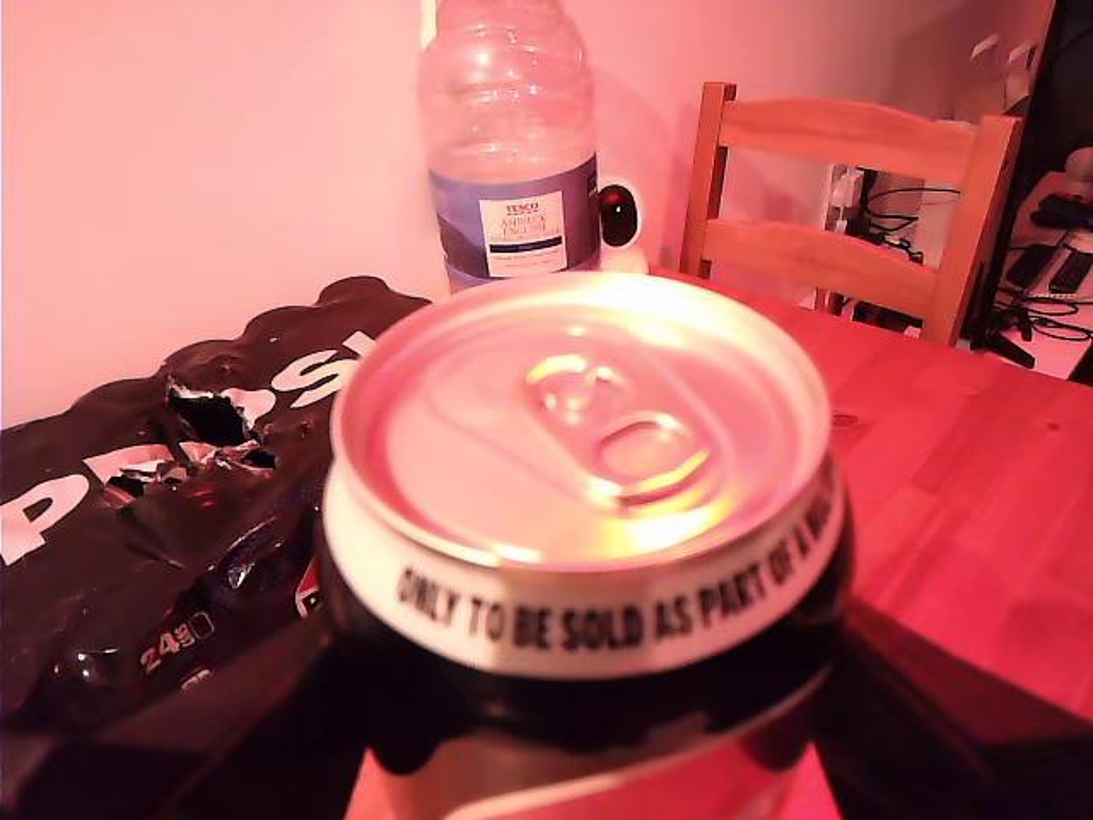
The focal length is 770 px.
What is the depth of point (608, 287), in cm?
10.2
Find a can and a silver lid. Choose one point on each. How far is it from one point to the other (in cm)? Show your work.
Can: pixel (586, 554), depth ~ 6.9 cm
Silver lid: pixel (559, 422), depth ~ 8.3 cm
Offset across the image ~ 1.2 cm
Depth offset = 8.3 - 6.9 = 1.4 cm
Total distance = sqrt(offset across the image**2 + depth offset**2) = sqrt(1.2**2 + 1.4**2) = 1.8 cm
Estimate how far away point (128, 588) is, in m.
0.375
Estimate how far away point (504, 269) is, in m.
0.691
